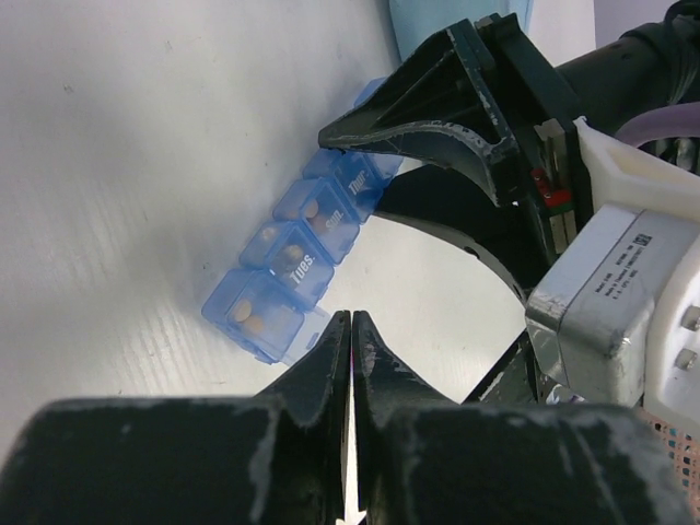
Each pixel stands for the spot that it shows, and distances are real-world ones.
Q1. Measure the spot at pixel x=300, y=95 to the spot at pixel x=288, y=270, straight line. A rough figure will do. Use a full sentence.
A1. The spot at pixel x=300, y=95 and the spot at pixel x=288, y=270 are 92 mm apart.

Q2. Which is the closer of the two, the spot at pixel x=153, y=303 or the spot at pixel x=300, y=95? Use a full sentence.
A2. The nearer to the camera, of the spot at pixel x=153, y=303 and the spot at pixel x=300, y=95, is the spot at pixel x=153, y=303.

Q3. What depth would a depth sensor at the camera report for the spot at pixel x=16, y=106? A rough figure will do. Use a full sentence.
A3. The camera is separated from the spot at pixel x=16, y=106 by 134 mm.

Q4. If you measured straight from the spot at pixel x=16, y=106 to the spot at pixel x=311, y=33 with a ruler, what would you get? A rough figure will do. Use a full sentence.
A4. The spot at pixel x=16, y=106 and the spot at pixel x=311, y=33 sit about 138 mm from each other.

Q5. Out of the spot at pixel x=311, y=33 and the spot at pixel x=82, y=288, which one is the farther away? Use a full sentence.
A5. As for the spot at pixel x=311, y=33 and the spot at pixel x=82, y=288, the farther away is the spot at pixel x=311, y=33.

